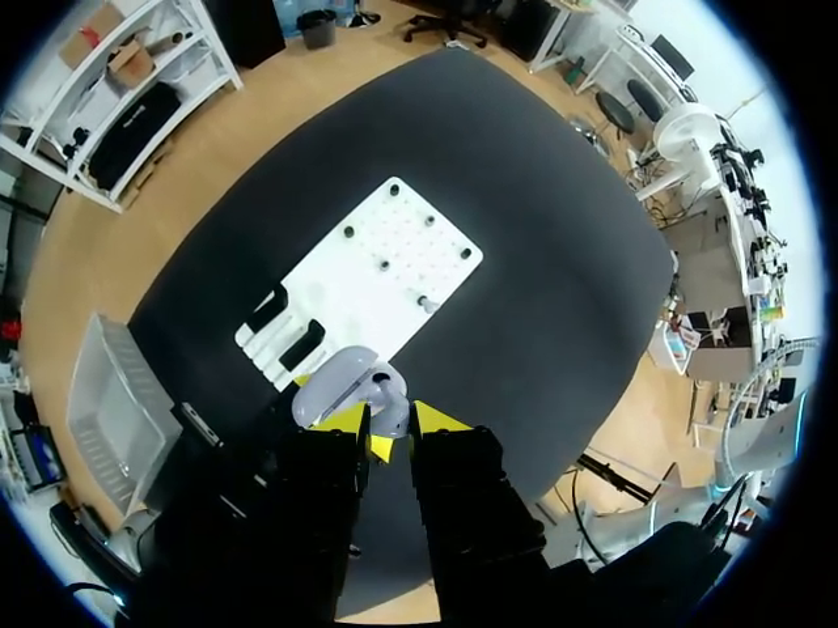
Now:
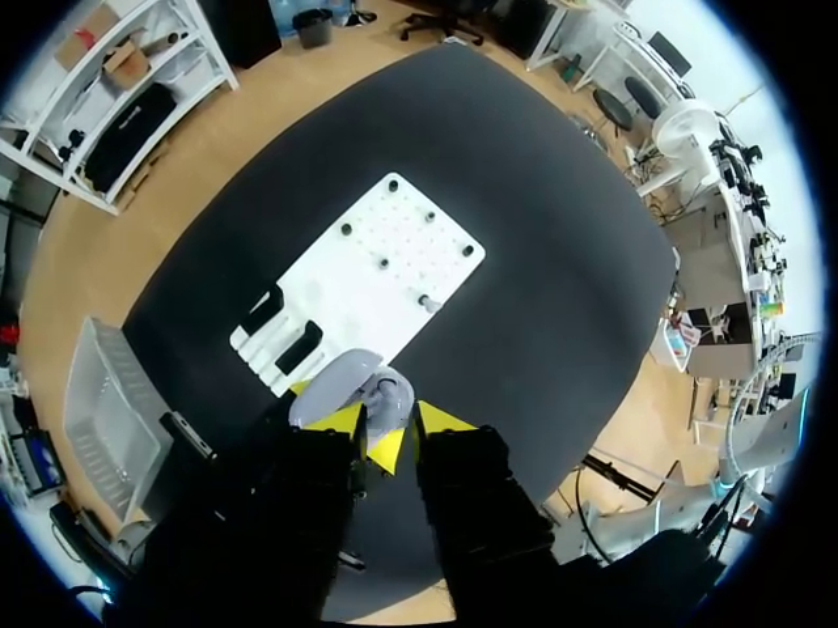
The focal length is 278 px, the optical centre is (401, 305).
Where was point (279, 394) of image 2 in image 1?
[282, 388]
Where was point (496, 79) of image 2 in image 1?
[497, 83]
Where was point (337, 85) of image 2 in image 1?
[340, 86]
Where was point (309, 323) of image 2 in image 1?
[312, 322]
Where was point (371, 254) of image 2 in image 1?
[372, 256]
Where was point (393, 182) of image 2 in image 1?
[394, 186]
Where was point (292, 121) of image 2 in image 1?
[296, 121]
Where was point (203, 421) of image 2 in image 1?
[209, 414]
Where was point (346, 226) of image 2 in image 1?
[348, 229]
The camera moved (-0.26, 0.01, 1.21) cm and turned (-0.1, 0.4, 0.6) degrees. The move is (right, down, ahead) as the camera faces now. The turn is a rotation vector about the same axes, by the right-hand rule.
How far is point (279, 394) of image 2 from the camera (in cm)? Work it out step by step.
Match in image 1: (282, 388)
Lens distortion: too large to triangulate
Estimated depth ≈ 29.1 cm
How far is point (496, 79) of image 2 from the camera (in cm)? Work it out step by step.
Match in image 1: (497, 83)
Lens distortion: too large to triangulate
Estimated depth ≈ 36.7 cm
